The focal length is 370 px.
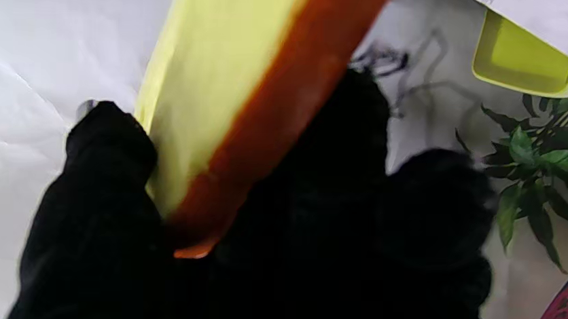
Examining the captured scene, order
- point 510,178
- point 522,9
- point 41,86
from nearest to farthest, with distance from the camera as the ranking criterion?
point 522,9 < point 41,86 < point 510,178

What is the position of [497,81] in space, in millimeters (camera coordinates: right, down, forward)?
(405, -148, 762)

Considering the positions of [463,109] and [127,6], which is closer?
[127,6]

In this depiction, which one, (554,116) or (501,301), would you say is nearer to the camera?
(501,301)

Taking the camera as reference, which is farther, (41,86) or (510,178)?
(510,178)

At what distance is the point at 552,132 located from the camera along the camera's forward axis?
77.5 centimetres

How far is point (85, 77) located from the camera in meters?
0.712

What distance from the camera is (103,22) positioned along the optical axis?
694 mm

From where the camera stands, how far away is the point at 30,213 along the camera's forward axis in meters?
0.677

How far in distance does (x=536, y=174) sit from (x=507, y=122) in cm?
11.3

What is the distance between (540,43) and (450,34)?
0.156 metres

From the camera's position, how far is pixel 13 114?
0.693 metres

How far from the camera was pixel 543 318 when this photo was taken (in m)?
0.725

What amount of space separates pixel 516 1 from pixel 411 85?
0.337 meters

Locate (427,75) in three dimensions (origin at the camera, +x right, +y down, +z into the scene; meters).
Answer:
(0.280, -0.165, 0.776)

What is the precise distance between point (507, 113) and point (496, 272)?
0.307m

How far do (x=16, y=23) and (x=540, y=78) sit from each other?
0.995m

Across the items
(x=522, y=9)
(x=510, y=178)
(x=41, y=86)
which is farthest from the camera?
(x=510, y=178)

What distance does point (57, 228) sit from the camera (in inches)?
2.53

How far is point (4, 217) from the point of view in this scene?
2.188ft

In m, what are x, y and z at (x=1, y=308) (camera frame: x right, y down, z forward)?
(-0.513, 0.271, 0.611)

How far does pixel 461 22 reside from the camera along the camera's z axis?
0.770 meters

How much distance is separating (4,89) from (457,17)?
90.1cm
